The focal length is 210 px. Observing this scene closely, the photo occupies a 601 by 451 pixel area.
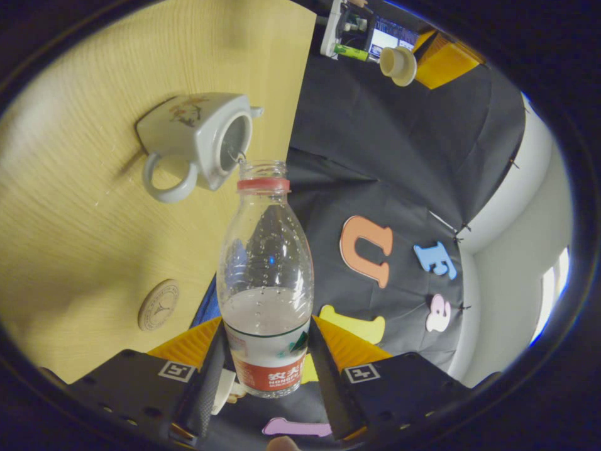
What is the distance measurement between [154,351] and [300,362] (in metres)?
0.090

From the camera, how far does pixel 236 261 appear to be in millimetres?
92

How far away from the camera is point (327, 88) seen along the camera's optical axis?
0.838 metres

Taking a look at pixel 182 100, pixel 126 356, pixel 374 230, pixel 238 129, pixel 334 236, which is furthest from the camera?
pixel 374 230

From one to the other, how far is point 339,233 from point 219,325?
0.726 meters

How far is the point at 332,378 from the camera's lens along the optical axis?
2.46 inches

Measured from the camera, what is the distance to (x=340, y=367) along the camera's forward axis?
0.228 feet

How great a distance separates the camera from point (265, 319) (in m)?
0.089

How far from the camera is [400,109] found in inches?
36.19

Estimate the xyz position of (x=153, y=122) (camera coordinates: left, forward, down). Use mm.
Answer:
(67, 65, -57)

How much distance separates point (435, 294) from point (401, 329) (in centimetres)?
36.8

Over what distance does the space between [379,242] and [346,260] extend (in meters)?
0.223

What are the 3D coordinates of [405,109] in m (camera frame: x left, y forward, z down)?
(-0.677, 0.924, -0.799)

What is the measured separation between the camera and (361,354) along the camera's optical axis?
0.080m

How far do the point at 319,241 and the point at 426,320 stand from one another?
72.5cm

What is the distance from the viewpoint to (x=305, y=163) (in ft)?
3.244

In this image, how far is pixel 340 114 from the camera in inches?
33.32

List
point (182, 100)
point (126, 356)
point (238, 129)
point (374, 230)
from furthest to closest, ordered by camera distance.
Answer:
point (374, 230) → point (238, 129) → point (182, 100) → point (126, 356)

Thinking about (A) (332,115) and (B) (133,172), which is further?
(A) (332,115)

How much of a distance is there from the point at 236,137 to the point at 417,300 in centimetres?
101.9

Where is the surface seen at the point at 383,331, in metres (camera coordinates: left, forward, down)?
(-0.340, 0.636, 0.455)

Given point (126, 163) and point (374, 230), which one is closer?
point (126, 163)

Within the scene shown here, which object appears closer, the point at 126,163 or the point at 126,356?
the point at 126,356
